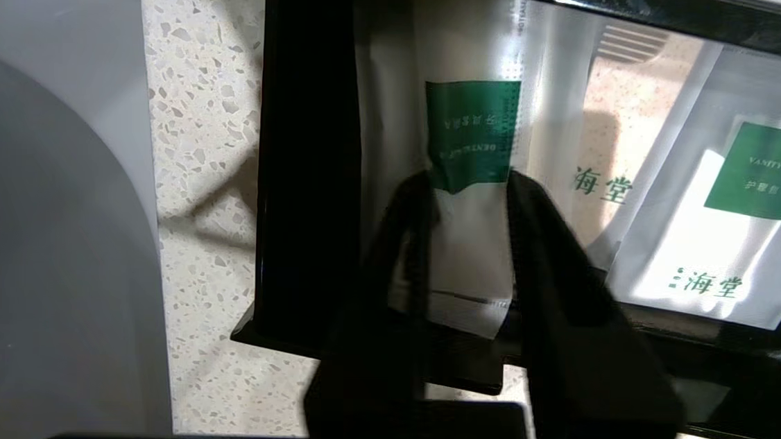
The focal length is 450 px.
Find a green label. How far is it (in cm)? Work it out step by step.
Location: (775, 158)
Opposite edges: (762, 217), (780, 129)
Size in pixels = √((780 - 762)² + (217 - 129)²) = 90 px
Physical size ≈ 2.9 cm
Distance from the camera = focal length × physical size / size in pixels = 450 × 2.9 / 90 = 14.5 cm
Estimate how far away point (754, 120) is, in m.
0.13
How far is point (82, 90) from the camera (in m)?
0.40
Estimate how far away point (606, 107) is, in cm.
13.5
